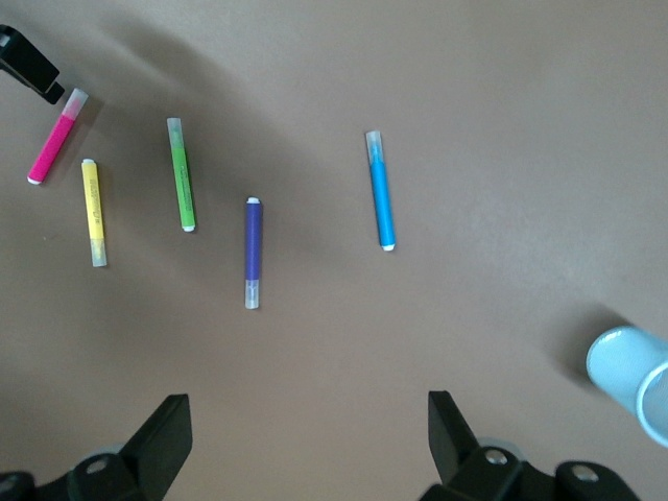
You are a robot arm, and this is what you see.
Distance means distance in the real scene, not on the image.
the point at 94,16 distance from the point at 635,327 = 28.0 in
the point at 201,427 vs the point at 517,170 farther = the point at 201,427
the point at 94,16 range from camera = 18.4 in
camera depth of the point at 43,43 = 18.9 in
measured depth of the point at 642,222 = 16.8 in
measured depth of the point at 635,327 = 17.4 in
